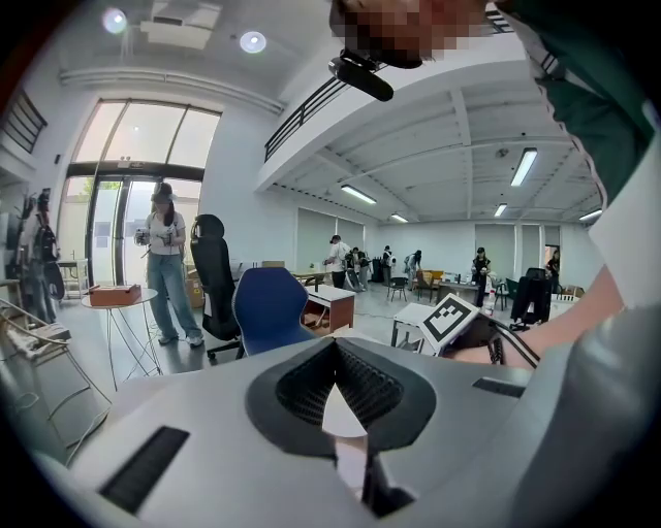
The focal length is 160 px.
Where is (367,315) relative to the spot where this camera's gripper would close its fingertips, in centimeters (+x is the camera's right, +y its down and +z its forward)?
(66.7, 94.8, 275.7)

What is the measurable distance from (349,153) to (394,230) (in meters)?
3.86

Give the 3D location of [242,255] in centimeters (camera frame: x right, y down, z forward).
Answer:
(-191.3, -16.8, 305.4)

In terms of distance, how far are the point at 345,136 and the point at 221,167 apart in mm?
2629

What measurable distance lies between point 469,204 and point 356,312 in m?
3.98

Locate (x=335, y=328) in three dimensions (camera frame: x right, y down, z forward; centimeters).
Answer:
(3.3, 68.4, 155.1)

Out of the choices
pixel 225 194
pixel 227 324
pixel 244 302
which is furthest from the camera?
pixel 225 194

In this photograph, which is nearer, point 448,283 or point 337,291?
point 337,291

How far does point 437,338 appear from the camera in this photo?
146 mm

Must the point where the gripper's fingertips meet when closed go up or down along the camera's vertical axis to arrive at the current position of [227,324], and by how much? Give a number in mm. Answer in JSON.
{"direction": "down", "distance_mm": 343}

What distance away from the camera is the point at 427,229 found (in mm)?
4827

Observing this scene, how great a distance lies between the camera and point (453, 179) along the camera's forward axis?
2.47 metres

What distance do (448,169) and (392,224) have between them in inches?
129.69

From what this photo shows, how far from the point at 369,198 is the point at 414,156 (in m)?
1.46

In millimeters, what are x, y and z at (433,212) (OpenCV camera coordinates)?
(3504, -1742, 4710)

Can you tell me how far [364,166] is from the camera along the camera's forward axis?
2562 mm

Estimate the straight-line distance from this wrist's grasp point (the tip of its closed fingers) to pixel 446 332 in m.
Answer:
0.13

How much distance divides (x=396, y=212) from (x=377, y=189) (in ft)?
5.72

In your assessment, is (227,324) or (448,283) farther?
(448,283)

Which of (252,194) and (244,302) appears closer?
(244,302)

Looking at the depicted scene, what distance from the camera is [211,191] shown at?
251.6 cm

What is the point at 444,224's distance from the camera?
14.816 feet

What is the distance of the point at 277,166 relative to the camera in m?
2.27

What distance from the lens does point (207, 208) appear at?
2513 mm

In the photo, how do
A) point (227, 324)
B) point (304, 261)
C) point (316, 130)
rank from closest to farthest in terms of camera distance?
1. point (227, 324)
2. point (316, 130)
3. point (304, 261)

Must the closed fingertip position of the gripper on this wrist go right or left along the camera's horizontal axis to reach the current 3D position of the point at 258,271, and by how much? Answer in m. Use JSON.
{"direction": "left", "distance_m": 0.435}

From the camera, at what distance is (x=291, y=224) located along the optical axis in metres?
3.86
